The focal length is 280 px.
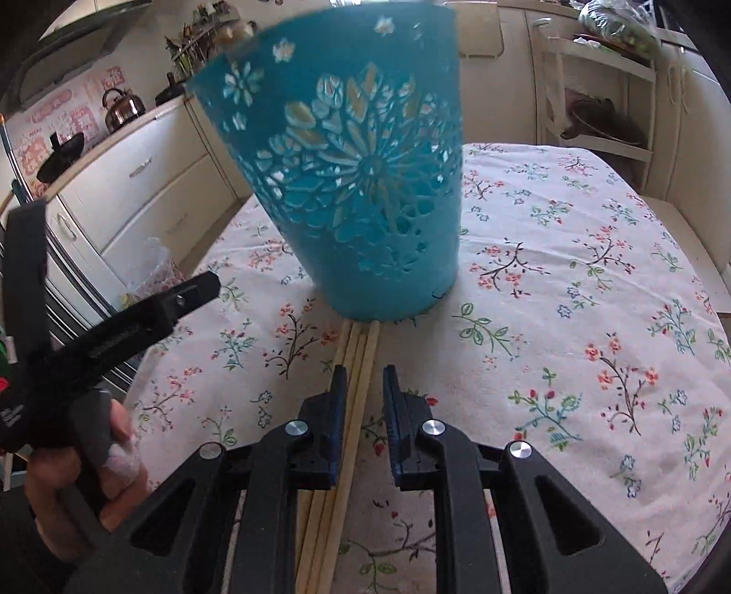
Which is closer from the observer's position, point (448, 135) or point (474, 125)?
point (448, 135)

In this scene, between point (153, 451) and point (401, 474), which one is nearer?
point (401, 474)

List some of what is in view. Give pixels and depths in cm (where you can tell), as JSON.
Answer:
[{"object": "floral tablecloth", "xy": [571, 320], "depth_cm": 13.3}, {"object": "teal cut-out plastic basket", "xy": [361, 183], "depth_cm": 9.5}, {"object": "white rack", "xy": [599, 92]}]

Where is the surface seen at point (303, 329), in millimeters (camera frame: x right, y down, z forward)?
(-41, 16, 181)

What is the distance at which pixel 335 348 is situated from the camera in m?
0.166

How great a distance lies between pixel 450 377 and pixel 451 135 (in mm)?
114

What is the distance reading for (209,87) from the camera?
6.5cm

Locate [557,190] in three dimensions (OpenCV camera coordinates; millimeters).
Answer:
(188, -114, 212)

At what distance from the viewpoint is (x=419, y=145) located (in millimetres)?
90

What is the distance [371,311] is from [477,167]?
22.4 cm

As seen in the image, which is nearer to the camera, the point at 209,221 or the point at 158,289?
the point at 158,289

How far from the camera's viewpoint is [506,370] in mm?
129

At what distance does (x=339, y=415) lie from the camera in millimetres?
88

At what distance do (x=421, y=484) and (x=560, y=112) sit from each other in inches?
36.56

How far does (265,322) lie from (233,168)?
1376mm

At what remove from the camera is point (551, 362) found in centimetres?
12.2

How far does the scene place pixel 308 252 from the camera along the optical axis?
5.21 inches

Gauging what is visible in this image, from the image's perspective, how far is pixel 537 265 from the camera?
0.166 meters
